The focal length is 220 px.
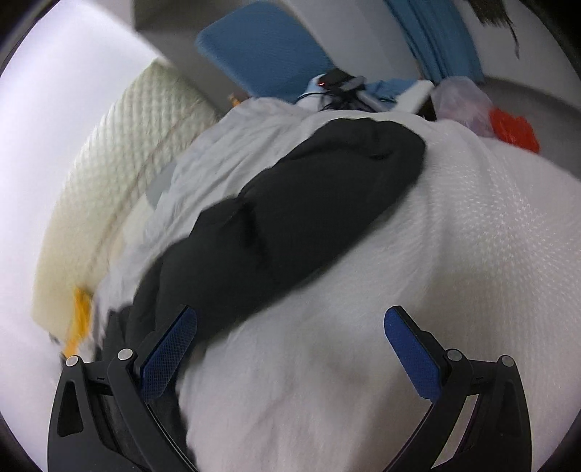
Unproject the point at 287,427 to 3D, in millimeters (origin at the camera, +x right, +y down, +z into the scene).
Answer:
(-2, 139, 126)

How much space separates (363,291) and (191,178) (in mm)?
445

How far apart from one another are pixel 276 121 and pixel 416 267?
37.5 cm

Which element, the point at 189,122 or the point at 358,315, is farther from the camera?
the point at 189,122

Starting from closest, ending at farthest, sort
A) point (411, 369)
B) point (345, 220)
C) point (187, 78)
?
point (411, 369) < point (345, 220) < point (187, 78)

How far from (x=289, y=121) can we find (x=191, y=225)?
0.255 meters

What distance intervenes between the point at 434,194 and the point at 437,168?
0.032 m

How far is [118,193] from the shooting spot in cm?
75.5

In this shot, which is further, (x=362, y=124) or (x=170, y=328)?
(x=362, y=124)

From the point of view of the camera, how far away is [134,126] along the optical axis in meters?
0.687

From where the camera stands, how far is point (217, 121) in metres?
0.904

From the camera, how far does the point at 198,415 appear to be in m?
0.168

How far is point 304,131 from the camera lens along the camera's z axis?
1.010 ft

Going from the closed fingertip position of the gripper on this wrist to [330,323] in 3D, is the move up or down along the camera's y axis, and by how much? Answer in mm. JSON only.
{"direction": "down", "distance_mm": 23}

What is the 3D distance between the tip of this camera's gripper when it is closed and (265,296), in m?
0.067

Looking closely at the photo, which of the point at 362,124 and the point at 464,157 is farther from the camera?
the point at 362,124

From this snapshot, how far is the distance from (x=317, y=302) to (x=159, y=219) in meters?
0.444

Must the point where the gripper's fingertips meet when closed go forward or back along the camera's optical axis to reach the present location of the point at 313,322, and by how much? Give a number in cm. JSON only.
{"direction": "forward", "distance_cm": 3.4}

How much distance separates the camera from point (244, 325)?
0.199m

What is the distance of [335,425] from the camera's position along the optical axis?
0.110 metres

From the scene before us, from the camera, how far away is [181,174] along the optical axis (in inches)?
19.16

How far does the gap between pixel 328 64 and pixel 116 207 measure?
3.548 ft

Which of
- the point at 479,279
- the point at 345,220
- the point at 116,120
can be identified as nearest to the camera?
the point at 479,279

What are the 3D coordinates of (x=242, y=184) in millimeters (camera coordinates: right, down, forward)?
(-74, -89, 334)

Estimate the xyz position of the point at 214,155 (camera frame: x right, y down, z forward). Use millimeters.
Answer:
(-167, -193, 452)

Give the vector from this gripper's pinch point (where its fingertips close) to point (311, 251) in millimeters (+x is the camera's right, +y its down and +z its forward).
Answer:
(17, -29, 51)

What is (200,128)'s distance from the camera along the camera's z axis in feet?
2.871
